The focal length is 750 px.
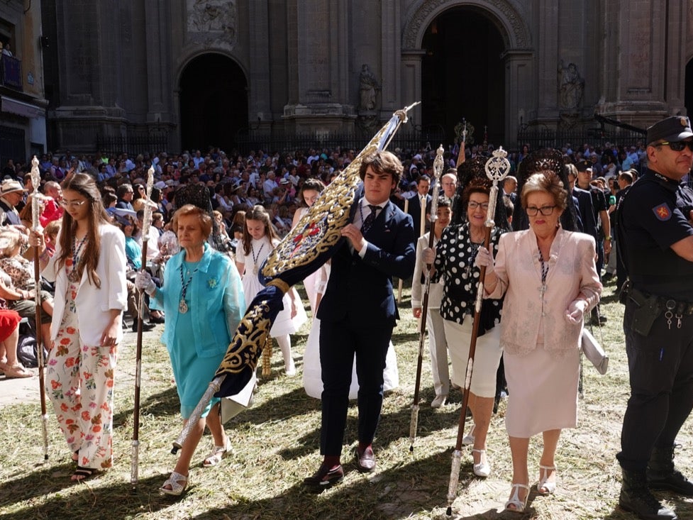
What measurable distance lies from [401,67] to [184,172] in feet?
37.8

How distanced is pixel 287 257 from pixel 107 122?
81.2 feet

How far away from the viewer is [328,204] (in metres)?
4.85

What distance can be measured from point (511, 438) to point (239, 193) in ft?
48.2

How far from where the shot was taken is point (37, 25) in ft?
86.6

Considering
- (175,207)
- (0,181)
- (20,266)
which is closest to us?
(175,207)

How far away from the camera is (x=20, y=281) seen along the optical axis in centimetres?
841

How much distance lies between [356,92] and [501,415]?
934 inches

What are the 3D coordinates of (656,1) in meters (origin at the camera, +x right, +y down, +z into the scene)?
(11.54, -9.61, 27.84)

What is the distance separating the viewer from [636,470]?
4354 mm

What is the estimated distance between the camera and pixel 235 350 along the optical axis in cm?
442

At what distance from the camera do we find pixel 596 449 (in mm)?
5415

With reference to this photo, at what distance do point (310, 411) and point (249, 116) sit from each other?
24.0m

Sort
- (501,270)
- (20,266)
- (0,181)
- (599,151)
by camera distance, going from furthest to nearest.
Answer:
(599,151) → (0,181) → (20,266) → (501,270)

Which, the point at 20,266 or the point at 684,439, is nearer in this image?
the point at 684,439

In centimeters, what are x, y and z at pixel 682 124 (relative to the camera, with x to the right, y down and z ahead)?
(193, -78, 428)

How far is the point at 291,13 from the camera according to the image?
28.4 metres

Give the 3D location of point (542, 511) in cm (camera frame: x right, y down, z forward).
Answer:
(116, 149, 444)

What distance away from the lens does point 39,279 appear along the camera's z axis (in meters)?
5.56

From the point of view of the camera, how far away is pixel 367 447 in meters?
5.12

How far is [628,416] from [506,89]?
27.6 metres

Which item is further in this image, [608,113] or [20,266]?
[608,113]

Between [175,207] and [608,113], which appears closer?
[175,207]
